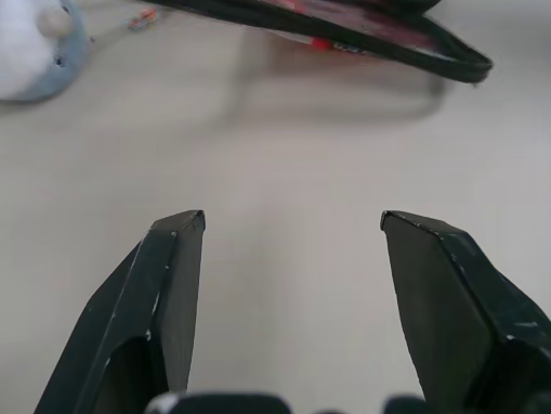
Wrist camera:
Along the optical axis, the surface at (422,22) is offset behind the surface at (91,321) by 20 cm.
Checking the surface at (127,40) against the surface at (171,234), the one with less depth is the surface at (171,234).
The distance between the lens and the surface at (156,305) is 6 cm.
Relative to the camera, the surface at (25,72) sits at a depth of 22 cm.
From the lens, the surface at (160,271) is about 7 cm away.
